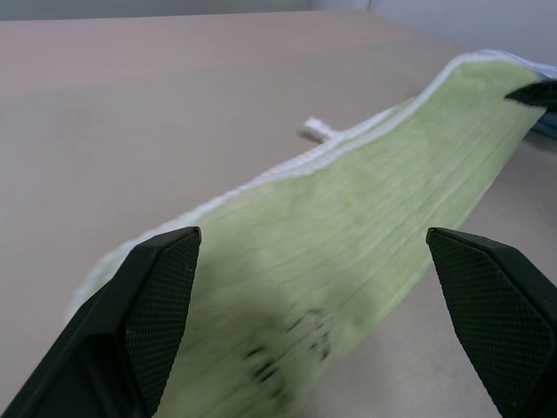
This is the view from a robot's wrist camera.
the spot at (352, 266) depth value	18cm
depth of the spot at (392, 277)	19cm
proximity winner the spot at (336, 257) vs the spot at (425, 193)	The spot at (336, 257)
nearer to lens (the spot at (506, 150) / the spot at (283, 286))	The spot at (283, 286)
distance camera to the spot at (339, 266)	18cm
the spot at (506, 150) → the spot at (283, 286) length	27cm
